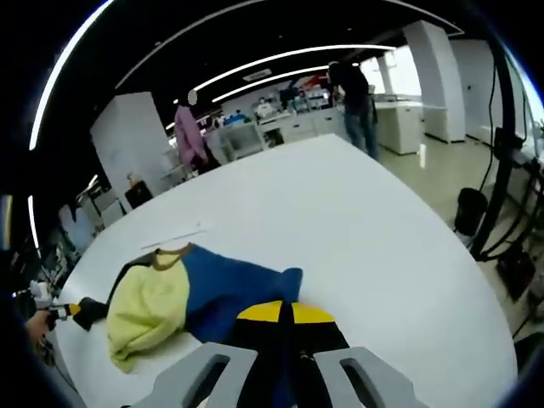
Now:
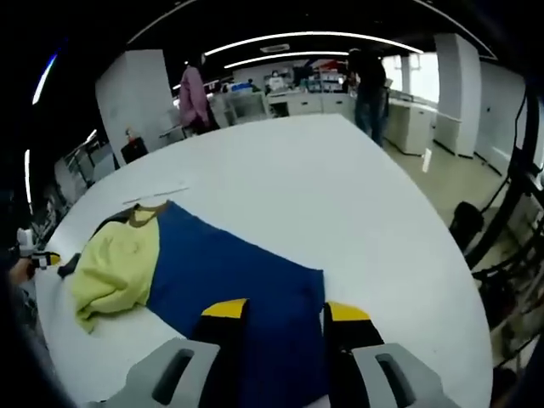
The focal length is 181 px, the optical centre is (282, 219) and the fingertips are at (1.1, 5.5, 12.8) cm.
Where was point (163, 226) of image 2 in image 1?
[189, 266]
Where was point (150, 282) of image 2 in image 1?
[184, 315]
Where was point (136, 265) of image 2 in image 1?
[170, 303]
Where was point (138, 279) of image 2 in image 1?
[173, 314]
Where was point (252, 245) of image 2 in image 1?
[277, 272]
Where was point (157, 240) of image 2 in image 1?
[186, 279]
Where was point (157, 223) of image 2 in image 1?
[183, 264]
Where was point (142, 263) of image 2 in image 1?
[175, 300]
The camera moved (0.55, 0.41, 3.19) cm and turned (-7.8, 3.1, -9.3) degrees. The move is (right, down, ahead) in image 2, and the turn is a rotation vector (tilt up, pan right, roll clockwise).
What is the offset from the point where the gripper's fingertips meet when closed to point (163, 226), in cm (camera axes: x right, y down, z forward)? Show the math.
Same point in image 1: (189, 266)
Lens distortion: too large to triangulate
Estimated depth ~ 25.0 cm
Right of the camera ~ -19.4 cm
Down from the camera ~ 1.2 cm
From the fingertips = (right, down, depth) - fingertips = (-19.4, 1.2, 25.0) - (1.1, 5.5, 12.8) = (-20.5, -4.3, 12.2) cm
Between the fingers? no
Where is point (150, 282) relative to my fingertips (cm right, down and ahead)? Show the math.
Same point in image 1: (184, 315)
Lens distortion: too large to triangulate
Estimated depth ~ 16.4 cm
Right of the camera ~ -15.8 cm
Down from the camera ~ 7.6 cm
From the fingertips = (right, down, depth) - fingertips = (-15.8, 7.6, 16.4) - (1.1, 5.5, 12.8) = (-16.9, 2.1, 3.6) cm
Between the fingers? no
